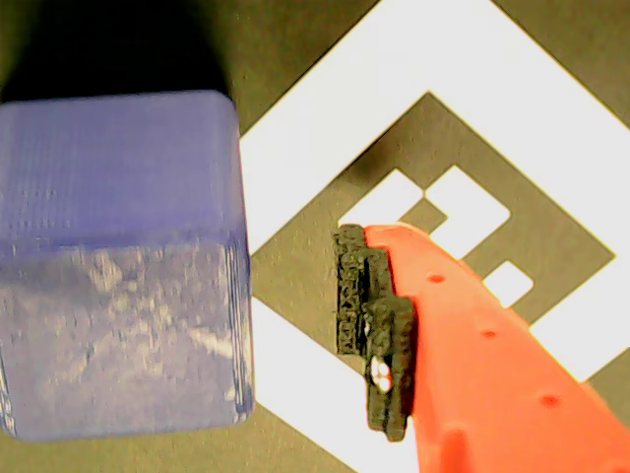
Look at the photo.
* **the blue cube at (118,265) depth (from camera):** 6.1 cm
* **distance from camera to the spot at (308,107):** 8.8 cm
* **camera-to-spot at (594,314) distance:** 10.7 cm
* **the spot at (415,187) minus the spot at (109,252) depth:** 3.4 cm
* **the spot at (214,184) depth from viewpoint:** 6.5 cm
